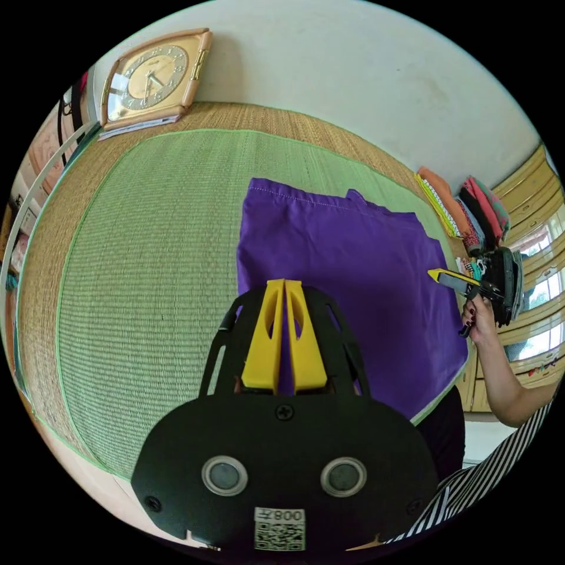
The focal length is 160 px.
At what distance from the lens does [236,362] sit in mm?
68

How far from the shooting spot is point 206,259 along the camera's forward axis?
193 millimetres

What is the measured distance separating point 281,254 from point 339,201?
0.16 m

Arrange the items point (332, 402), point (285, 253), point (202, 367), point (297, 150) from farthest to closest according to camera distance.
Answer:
point (297, 150)
point (285, 253)
point (202, 367)
point (332, 402)

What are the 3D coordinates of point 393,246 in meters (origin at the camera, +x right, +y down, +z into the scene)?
(0.216, -0.082, 0.281)

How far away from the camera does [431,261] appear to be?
318 millimetres

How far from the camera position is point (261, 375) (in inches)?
2.47

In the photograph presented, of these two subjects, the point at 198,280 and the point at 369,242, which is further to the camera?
the point at 369,242

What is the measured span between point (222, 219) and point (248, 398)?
0.23 meters

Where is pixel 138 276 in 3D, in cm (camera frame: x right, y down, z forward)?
(-18.4, -1.3, 15.9)

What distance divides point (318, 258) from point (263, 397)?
0.654 ft

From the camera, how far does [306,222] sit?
0.24 meters

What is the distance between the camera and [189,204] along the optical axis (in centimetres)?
20.4

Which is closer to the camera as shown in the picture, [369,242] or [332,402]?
[332,402]

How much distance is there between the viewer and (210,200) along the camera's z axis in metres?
0.22

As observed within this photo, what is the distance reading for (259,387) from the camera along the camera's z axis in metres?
0.06

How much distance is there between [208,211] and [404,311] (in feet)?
1.18

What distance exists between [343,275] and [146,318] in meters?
0.26

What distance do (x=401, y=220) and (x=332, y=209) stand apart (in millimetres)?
210

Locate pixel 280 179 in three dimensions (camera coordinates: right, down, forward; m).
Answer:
(-0.007, -0.196, 0.264)

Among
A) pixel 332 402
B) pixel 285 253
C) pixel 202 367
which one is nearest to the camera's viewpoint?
pixel 332 402

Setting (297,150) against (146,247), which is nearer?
(146,247)

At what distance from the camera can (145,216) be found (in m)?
0.18
